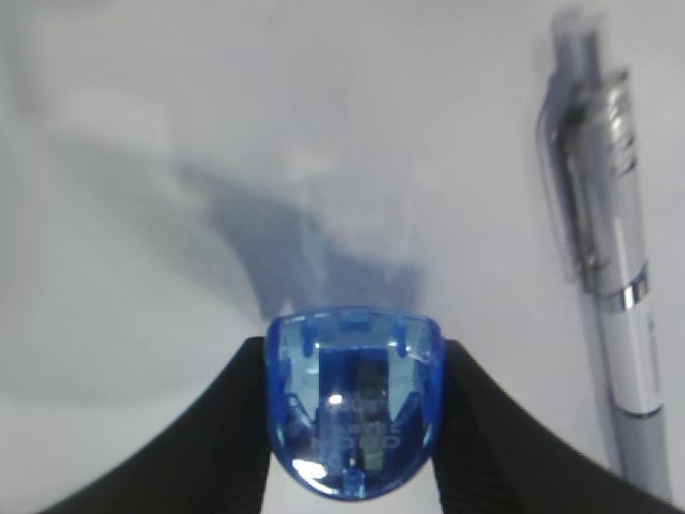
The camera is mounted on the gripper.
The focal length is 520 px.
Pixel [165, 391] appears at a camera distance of 139 mm.
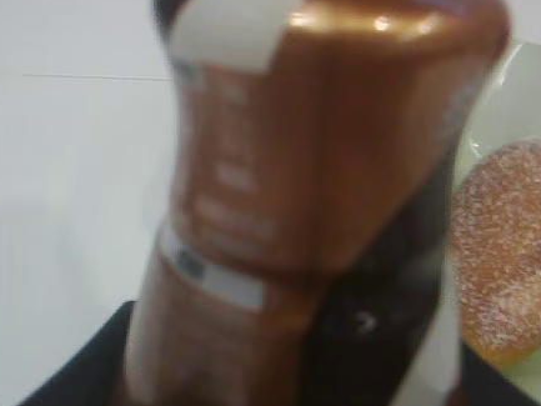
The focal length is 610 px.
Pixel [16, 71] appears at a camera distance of 362 mm.
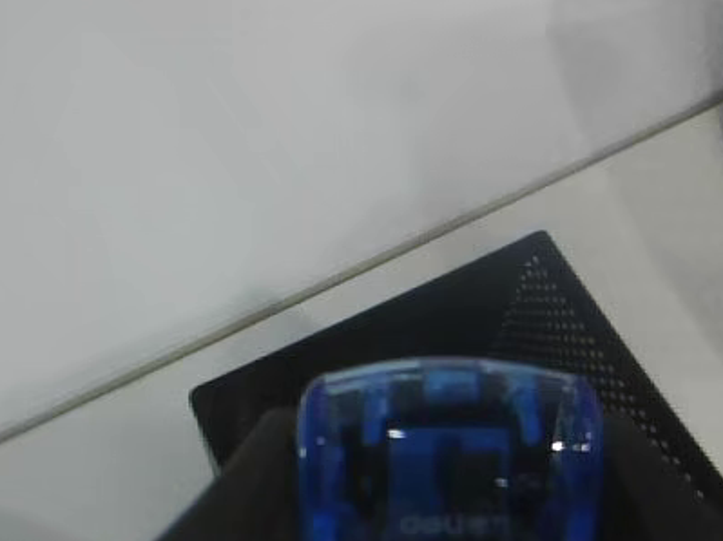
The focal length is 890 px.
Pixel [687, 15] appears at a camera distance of 339 mm.
